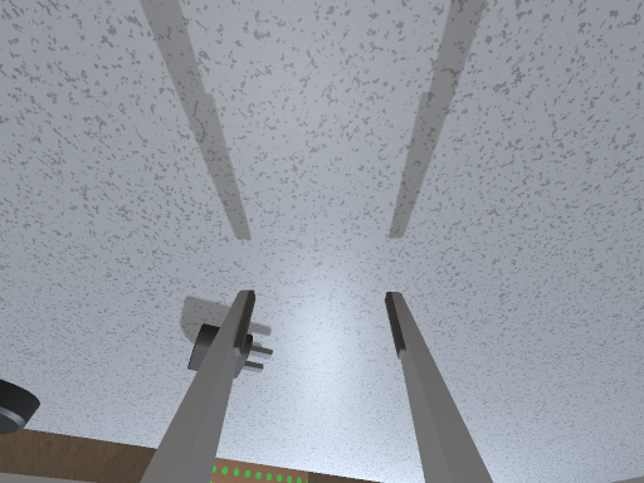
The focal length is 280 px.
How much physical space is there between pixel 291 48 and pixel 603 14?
100mm

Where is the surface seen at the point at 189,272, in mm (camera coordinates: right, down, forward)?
(-76, 18, 158)

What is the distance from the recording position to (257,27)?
89 mm

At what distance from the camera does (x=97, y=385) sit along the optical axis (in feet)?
0.804

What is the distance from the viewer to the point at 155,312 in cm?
18.1

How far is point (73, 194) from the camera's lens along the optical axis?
0.127 metres

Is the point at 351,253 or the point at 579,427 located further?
the point at 579,427

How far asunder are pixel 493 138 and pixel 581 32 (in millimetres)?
38

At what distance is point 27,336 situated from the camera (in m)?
0.197

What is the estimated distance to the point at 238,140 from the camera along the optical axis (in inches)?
4.41

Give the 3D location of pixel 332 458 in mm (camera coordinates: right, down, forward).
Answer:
(15, 302, 386)

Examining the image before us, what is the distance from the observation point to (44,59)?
0.095 metres

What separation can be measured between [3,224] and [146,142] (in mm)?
95

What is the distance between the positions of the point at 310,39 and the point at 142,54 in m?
0.057

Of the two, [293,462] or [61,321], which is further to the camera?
[293,462]

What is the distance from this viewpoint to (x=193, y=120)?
0.351 ft
